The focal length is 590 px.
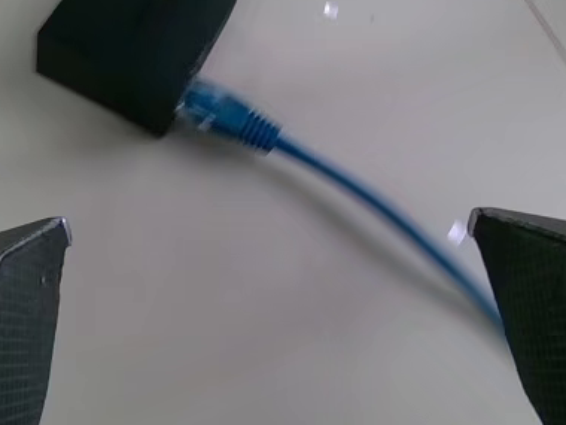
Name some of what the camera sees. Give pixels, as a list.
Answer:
- blue Ethernet cable [340, 179]

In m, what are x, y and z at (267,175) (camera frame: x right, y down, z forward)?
(-0.006, -0.012, 0.198)

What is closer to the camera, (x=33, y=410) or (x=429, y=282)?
(x=33, y=410)

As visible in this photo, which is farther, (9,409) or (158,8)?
(158,8)

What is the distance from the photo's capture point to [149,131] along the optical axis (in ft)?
0.615

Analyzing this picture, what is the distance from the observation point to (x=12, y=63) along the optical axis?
17.7 centimetres

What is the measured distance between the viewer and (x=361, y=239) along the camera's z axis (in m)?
0.203

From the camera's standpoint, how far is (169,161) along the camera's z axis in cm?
18.6

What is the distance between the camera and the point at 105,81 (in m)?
0.176

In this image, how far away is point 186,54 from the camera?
7.31 inches

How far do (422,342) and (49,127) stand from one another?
0.136 meters

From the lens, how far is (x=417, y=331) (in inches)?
7.71

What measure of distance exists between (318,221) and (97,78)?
0.278ft

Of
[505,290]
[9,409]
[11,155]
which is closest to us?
[9,409]

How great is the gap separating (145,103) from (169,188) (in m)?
0.027

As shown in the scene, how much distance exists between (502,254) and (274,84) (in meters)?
0.131

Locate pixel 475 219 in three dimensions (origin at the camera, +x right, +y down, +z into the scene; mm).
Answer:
(33, 1, 106)

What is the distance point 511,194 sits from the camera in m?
0.239
